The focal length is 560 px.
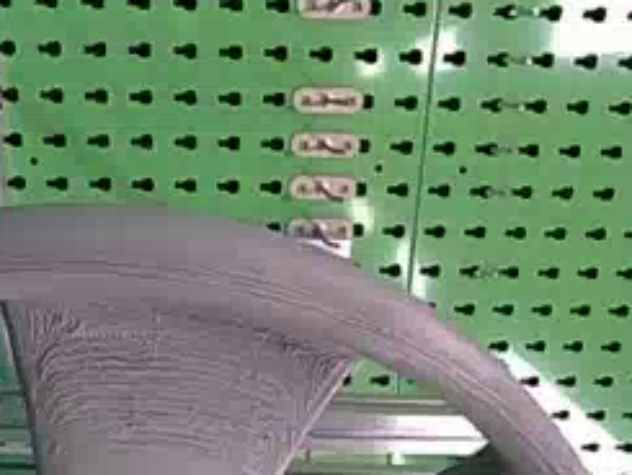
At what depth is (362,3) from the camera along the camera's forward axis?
616 millimetres

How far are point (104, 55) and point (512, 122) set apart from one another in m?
0.47

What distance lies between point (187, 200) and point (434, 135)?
29.6cm

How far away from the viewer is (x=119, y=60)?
23.20 inches

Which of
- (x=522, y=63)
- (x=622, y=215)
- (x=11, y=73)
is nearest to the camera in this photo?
(x=11, y=73)

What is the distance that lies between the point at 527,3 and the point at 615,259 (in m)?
0.33

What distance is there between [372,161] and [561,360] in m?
0.37

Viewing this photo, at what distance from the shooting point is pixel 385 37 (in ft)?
2.06

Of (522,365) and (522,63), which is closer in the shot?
(522,63)

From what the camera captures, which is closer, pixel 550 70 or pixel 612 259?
pixel 550 70

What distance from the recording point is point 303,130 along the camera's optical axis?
0.64 m

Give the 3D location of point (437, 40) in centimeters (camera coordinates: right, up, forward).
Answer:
(13.0, 21.7, 63.8)

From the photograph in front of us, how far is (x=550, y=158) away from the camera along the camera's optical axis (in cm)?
69.5

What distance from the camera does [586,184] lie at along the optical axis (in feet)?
2.33

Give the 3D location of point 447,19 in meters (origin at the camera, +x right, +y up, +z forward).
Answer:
(0.141, 0.238, 0.635)

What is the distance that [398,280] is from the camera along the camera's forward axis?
0.71 m

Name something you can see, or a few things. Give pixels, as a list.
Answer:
- wheel (119, 246)

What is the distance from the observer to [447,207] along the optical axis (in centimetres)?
69.1
